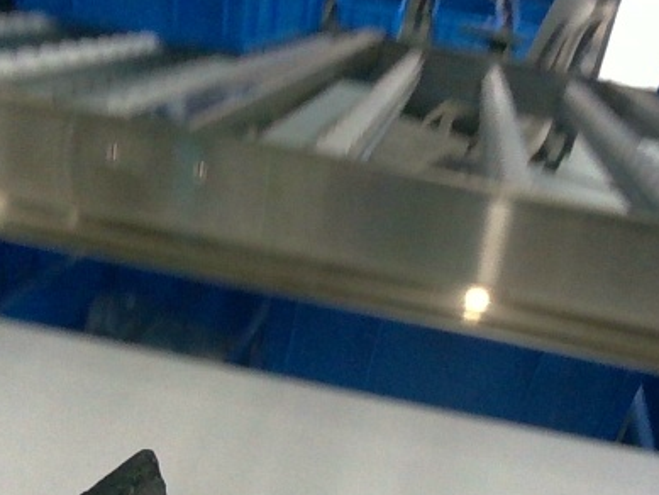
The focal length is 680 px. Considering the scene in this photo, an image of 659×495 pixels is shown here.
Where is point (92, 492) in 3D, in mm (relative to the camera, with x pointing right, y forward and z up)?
(-31, 87, -32)

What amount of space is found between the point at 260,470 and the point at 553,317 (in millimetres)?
219

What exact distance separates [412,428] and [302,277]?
0.138 meters

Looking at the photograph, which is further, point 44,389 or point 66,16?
point 66,16

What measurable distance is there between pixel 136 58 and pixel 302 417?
570mm

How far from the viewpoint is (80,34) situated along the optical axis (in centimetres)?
98.9

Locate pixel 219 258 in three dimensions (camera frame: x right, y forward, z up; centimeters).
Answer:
(-7.4, 47.1, -0.8)

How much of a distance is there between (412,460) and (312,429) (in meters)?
0.074

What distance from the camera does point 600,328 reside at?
1.433 feet

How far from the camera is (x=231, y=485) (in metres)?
0.423

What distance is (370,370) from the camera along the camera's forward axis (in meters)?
0.822

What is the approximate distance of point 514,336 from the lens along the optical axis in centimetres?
45.0

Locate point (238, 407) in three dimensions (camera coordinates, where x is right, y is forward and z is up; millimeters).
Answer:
(-66, 488, -116)

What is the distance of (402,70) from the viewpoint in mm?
1087

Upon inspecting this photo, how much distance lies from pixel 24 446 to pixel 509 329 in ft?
1.069

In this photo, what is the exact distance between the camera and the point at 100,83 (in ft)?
2.491

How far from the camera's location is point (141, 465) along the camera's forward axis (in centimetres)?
9.4

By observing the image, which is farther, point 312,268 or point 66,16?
point 66,16

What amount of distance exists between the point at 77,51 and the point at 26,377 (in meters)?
0.429

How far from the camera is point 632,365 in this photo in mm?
443
